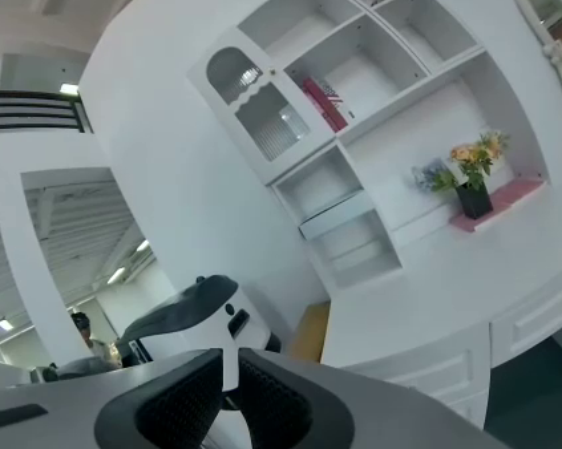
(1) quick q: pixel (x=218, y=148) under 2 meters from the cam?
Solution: Yes
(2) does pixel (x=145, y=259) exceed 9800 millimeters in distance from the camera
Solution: No
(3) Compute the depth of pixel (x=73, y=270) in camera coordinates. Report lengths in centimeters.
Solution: 281.0 centimeters
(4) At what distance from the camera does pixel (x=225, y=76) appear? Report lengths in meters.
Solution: 0.750 meters
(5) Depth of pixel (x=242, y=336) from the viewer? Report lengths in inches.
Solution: 30.6 inches
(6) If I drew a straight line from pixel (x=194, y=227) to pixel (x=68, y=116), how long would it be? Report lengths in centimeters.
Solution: 222.7 centimeters
